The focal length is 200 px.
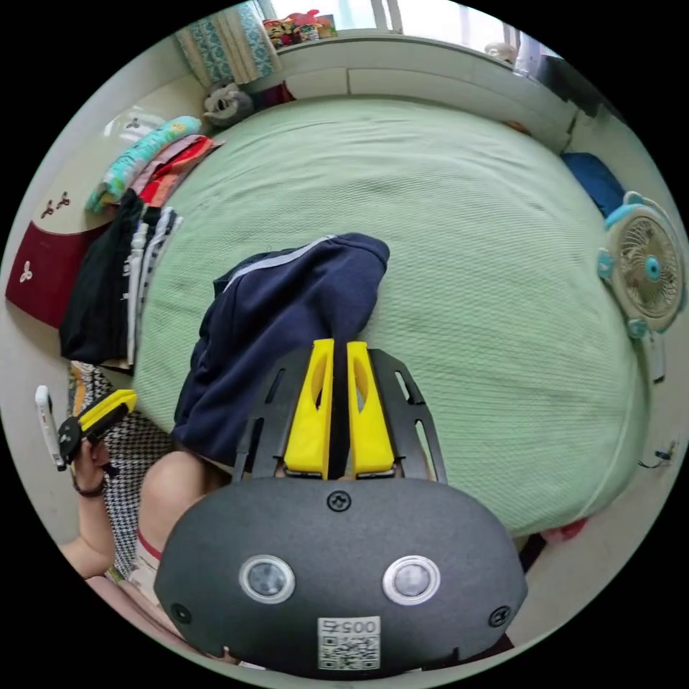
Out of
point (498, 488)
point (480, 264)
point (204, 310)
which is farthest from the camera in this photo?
point (204, 310)

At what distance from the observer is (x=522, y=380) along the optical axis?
0.666 ft

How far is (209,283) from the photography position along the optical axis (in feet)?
0.98

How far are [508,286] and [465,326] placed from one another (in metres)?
0.11

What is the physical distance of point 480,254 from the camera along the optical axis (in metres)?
0.24

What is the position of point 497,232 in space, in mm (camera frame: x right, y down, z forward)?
(256, -199, 248)

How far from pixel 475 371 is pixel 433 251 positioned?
0.17 metres

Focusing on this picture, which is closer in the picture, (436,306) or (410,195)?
(436,306)

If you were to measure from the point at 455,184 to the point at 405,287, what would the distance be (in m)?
0.28

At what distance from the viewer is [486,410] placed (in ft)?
0.67

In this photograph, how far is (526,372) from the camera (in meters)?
0.20

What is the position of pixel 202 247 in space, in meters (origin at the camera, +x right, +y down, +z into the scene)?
(-0.299, -0.215, 0.325)

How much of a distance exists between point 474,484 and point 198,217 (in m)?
0.75

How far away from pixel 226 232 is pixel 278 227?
0.12 metres

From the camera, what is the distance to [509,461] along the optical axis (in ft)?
0.61

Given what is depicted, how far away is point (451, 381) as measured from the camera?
0.712ft

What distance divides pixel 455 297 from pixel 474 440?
18.1 centimetres

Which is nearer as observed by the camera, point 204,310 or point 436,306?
point 436,306

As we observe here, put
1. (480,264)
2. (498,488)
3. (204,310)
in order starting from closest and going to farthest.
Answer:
(498,488) → (480,264) → (204,310)

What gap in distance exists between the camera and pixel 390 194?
29.4 cm

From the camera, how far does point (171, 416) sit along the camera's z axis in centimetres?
25.4

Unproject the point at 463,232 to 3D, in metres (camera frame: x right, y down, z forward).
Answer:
(0.186, -0.187, 0.255)
